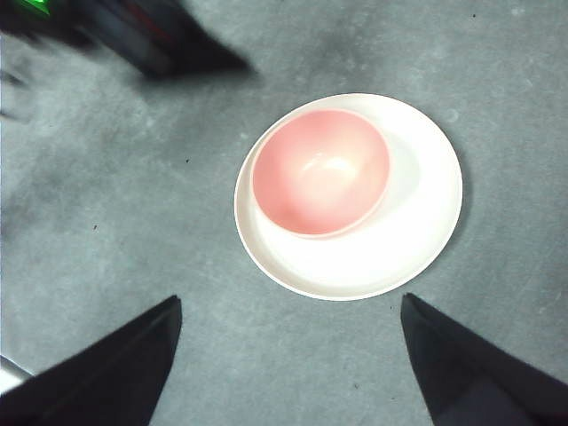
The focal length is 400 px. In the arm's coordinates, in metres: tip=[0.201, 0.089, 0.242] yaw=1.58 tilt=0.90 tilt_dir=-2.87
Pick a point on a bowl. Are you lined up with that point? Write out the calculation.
Bowl: at (319, 173)
Where the gripper would land if lowered vertically: (375, 378)
Error right in the image ≈ -0.037 m
Error up in the image ≈ 0.190 m
Image right, in the arm's axes = (cos(yaw), sin(yaw)) = (cos(1.58), sin(1.58)) = (-0.009, 1.000)
Image up, in the arm's axes = (-sin(yaw), cos(yaw)) = (-1.000, -0.009)
Move = error right * image right + error up * image up = -0.037 * (-0.009, 1.000) + 0.190 * (-1.000, -0.009) = (-0.190, -0.039) m
New position = tip + move = (0.201, 0.089) + (-0.190, -0.039) = (0.011, 0.050) m
Distance to move = sqrt((-0.190)^2 + (-0.039)^2) = 0.194 m
Lined up (within 0.02 m)? 0.194 >= 0.02, so no
